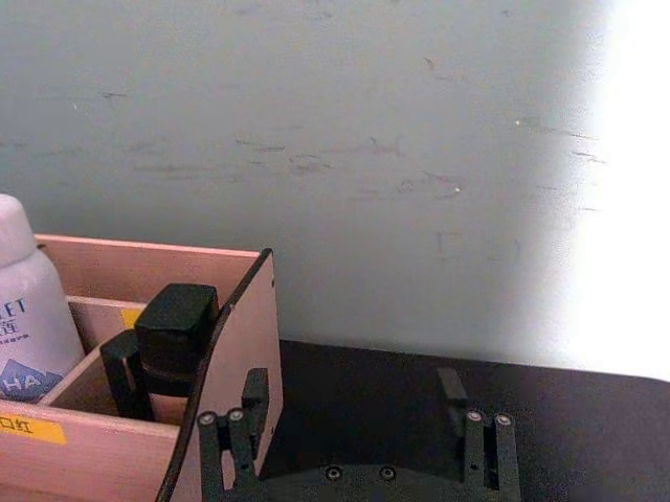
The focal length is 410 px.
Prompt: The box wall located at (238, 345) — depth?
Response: about 8.6 inches

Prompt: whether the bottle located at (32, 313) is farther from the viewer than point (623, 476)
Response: no

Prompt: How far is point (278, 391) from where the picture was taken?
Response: about 12.2 inches

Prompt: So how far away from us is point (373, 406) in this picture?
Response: about 12.7 inches

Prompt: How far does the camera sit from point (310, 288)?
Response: about 15.1 inches

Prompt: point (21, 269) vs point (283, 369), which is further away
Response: point (283, 369)

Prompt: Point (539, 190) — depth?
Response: about 12.3 inches

